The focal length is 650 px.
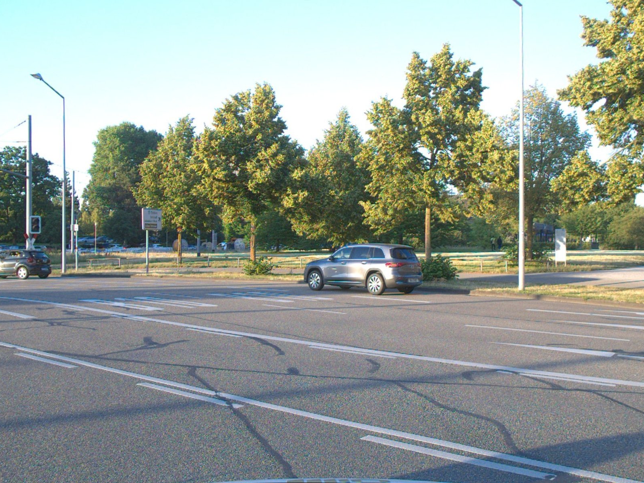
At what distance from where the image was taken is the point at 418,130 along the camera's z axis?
25.9 m

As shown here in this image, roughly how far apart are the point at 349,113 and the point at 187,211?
41.4 feet

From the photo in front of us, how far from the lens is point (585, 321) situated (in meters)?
14.3

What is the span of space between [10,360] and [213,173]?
23518 mm

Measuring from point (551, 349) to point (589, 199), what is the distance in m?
13.1

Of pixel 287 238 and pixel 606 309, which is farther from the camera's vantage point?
pixel 287 238

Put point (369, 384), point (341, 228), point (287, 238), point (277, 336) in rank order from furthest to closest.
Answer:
point (287, 238), point (341, 228), point (277, 336), point (369, 384)

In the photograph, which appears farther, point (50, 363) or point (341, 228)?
point (341, 228)

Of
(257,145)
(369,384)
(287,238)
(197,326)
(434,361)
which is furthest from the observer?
(287,238)

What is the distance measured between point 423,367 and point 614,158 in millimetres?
15687

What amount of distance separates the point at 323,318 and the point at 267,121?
20.4 meters

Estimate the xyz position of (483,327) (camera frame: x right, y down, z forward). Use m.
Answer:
(3.15, 1.59, 12.75)

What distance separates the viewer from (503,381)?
7.58 meters

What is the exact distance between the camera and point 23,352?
9.11 metres

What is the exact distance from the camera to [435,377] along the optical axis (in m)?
7.78

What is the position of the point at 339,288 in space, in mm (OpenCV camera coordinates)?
(678, 1684, 24579)

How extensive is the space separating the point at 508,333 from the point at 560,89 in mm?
12422

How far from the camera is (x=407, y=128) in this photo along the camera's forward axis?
91.5 ft

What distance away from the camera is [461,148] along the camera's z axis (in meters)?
25.4

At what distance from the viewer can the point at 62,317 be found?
44.9 ft

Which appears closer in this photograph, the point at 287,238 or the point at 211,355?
the point at 211,355

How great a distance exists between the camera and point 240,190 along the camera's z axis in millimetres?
33827

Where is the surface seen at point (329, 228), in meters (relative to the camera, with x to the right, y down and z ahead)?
(0.42, -0.74, 38.62)
